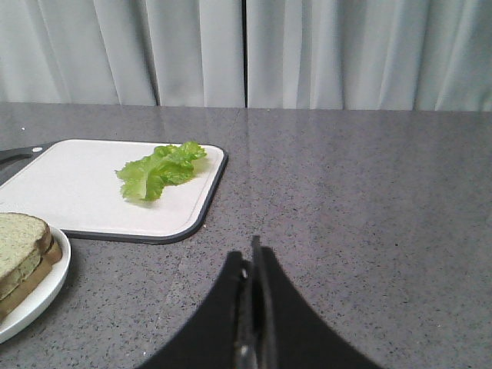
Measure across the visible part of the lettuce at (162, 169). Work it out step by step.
Real size: about 13.6 cm
Edges: (121, 192), (202, 148)
Size in the image = sqrt((202 - 121)^2 + (192 - 148)^2) = 92 px
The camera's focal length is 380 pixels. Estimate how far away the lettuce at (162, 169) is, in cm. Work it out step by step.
Depth = focal length * real size / size in the image = 380 * 13.6 / 92 = 56.2 cm
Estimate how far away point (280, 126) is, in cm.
72.0
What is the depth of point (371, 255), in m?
0.417
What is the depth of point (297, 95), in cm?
77.8
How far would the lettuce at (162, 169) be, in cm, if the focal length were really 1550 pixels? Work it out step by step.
Depth = focal length * real size / size in the image = 1550 * 13.6 / 92 = 229.1 cm
